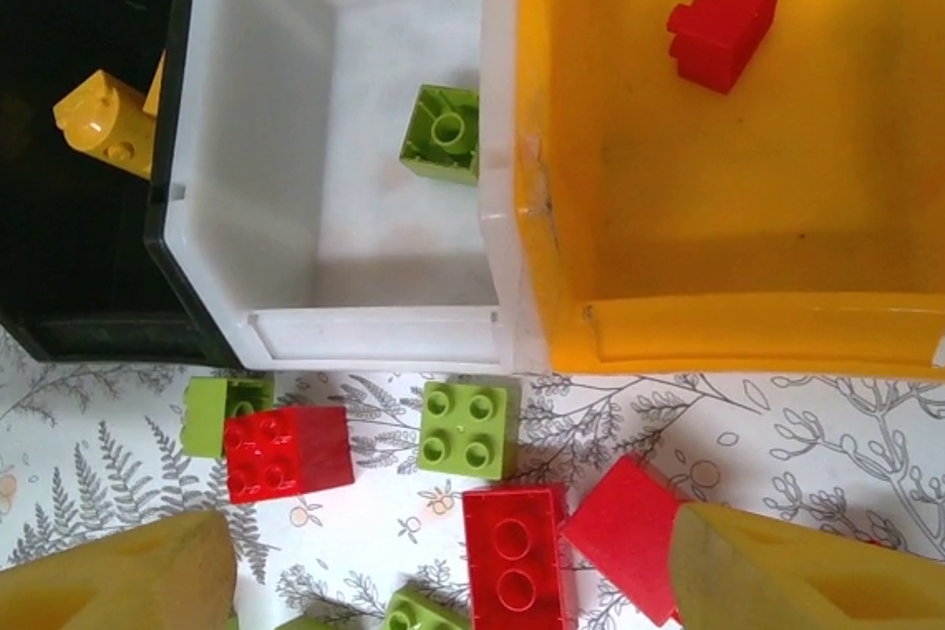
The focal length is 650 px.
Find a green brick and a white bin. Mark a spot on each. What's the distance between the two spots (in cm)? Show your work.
Green brick: pixel (465, 425), depth ≈ 22.8 cm
White bin: pixel (357, 335), depth ≈ 22.7 cm
Offset in the image plane ≈ 4.9 cm
Depth offset = 22.8 - 22.7 = 0.1 cm
Distance = √(offset in the image plane² + depth offset²) = √(4.9² + 0.1²) = 4.9 cm
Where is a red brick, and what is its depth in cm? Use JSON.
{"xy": [725, 17], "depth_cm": 20.3}
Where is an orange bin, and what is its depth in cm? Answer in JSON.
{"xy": [738, 335], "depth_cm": 18.3}
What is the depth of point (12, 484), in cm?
33.4
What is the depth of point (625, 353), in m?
0.20
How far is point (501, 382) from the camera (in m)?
0.25
